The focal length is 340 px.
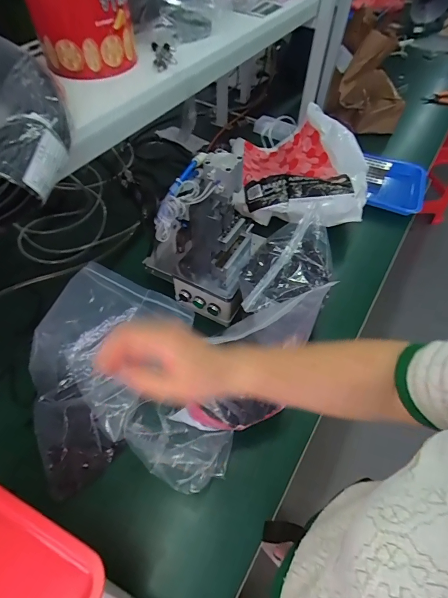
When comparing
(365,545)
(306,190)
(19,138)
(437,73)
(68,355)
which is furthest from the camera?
(437,73)

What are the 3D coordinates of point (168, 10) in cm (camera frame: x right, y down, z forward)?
(-9.7, -50.3, 59.0)

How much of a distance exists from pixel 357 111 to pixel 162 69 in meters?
0.873

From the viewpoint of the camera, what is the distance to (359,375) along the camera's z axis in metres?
0.366

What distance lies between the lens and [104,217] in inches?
40.01

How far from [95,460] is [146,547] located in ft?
0.541

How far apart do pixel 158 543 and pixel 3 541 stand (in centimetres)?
23.3

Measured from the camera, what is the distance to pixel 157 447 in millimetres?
618

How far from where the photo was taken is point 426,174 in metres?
1.089

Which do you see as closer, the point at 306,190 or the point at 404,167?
the point at 306,190

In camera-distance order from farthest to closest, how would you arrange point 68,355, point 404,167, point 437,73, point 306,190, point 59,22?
point 437,73
point 404,167
point 306,190
point 68,355
point 59,22

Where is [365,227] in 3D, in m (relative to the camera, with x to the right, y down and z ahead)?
(0.432, -0.217, 1.030)

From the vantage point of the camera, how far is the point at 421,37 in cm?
165.7

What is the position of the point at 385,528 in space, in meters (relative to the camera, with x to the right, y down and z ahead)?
(0.108, 0.153, 0.225)

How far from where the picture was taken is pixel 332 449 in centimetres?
86.1

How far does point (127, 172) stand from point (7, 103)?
0.671m

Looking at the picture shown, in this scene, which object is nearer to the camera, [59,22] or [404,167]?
[59,22]

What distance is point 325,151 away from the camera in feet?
3.440

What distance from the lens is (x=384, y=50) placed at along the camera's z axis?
1.070 m

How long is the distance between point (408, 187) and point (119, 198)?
0.919 metres

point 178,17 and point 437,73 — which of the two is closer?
point 178,17

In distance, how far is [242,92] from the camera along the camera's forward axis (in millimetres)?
1368

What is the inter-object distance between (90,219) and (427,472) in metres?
0.987
